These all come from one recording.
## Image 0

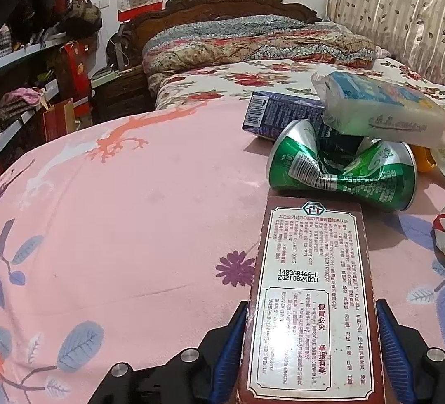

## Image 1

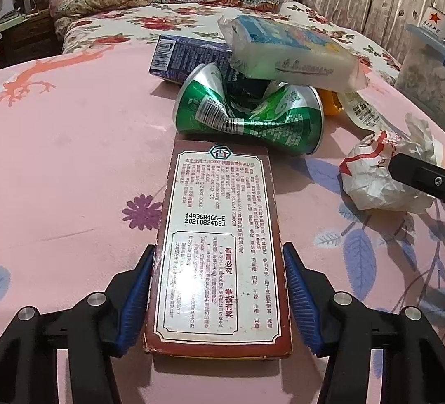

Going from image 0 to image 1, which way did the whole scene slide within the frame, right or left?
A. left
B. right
A
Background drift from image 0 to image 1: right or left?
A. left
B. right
A
